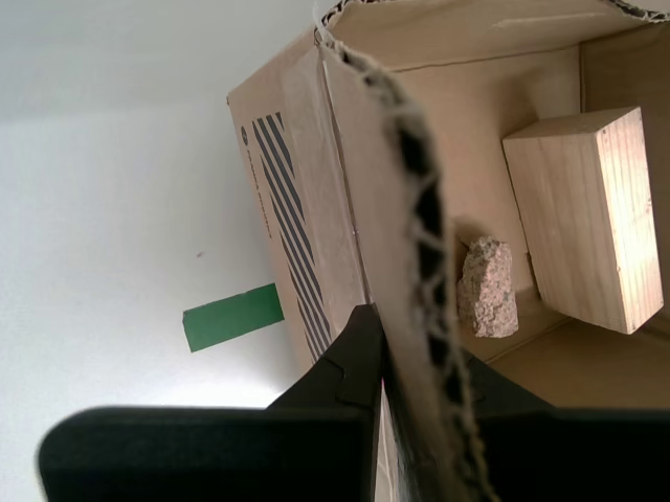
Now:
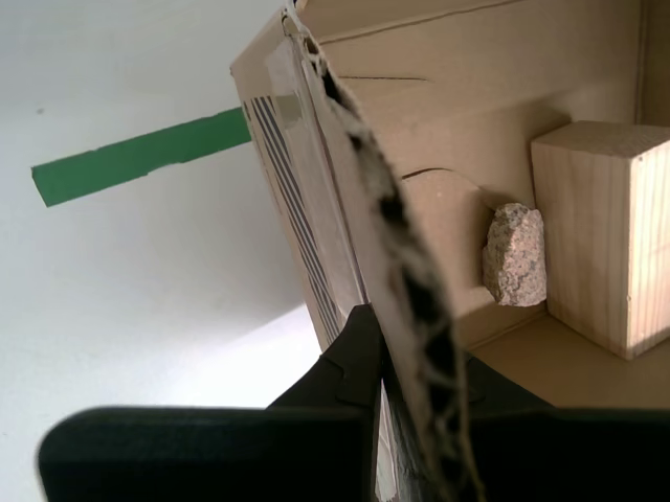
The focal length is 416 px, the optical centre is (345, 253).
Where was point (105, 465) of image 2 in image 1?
on the gripper
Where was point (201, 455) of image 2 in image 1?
on the gripper
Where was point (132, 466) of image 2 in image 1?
on the gripper
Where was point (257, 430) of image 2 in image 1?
on the gripper
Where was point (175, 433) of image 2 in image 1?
on the gripper
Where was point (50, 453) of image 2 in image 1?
on the gripper
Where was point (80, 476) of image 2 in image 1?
on the gripper
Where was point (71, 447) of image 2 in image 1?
on the gripper
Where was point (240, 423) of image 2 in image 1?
on the gripper
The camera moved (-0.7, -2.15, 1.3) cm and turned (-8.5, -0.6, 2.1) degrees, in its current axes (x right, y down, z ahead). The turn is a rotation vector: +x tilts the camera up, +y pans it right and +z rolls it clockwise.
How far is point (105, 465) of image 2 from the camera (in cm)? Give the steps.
Same point in image 1: it moves with the camera, so can't triangulate
Depth by eye: about 3.6 cm
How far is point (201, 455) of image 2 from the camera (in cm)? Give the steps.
Same point in image 1: it moves with the camera, so can't triangulate
Depth by eye: about 3.5 cm
